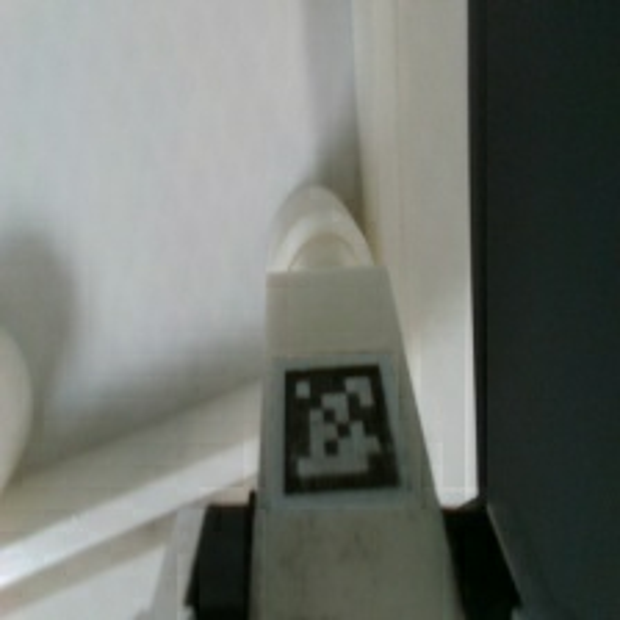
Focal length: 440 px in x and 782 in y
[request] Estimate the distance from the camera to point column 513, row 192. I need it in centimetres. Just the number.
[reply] 16.3
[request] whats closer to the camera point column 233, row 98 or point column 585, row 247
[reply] point column 233, row 98
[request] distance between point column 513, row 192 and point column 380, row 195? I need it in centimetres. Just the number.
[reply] 6.6
